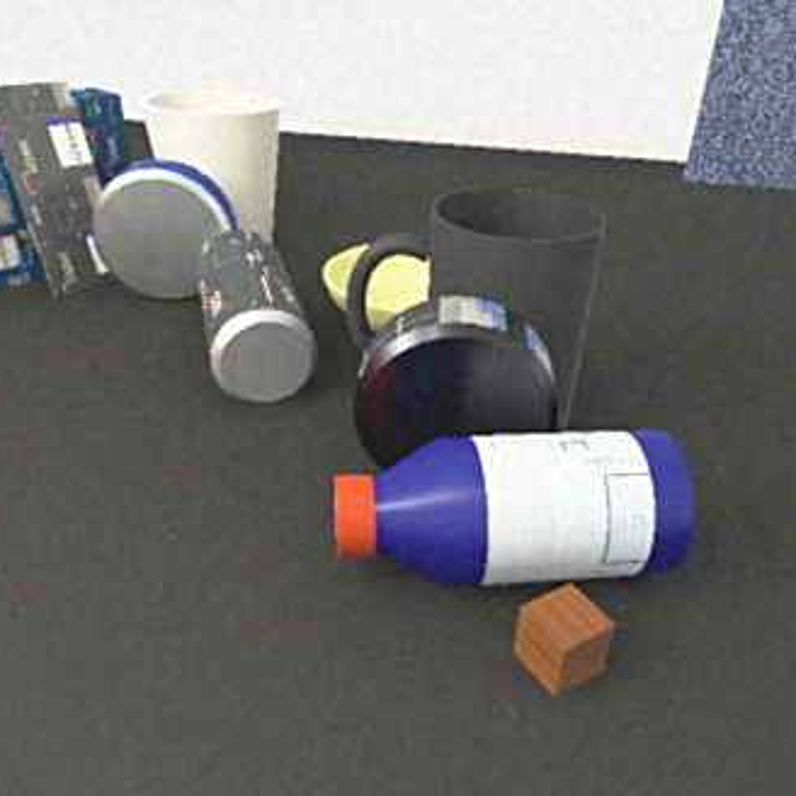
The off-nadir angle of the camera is 60 degrees.
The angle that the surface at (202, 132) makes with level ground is 83 degrees.
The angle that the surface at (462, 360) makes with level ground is 90 degrees.
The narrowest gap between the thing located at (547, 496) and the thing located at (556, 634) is 0.8 cm.
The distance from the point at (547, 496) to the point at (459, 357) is 6.7 cm.
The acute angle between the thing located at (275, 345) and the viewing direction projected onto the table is 16 degrees.
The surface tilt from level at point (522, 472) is 23 degrees.
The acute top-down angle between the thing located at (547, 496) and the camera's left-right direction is 6 degrees.
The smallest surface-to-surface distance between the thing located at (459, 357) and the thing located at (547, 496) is 0.5 cm.
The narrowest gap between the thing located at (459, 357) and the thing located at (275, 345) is 5.6 cm.
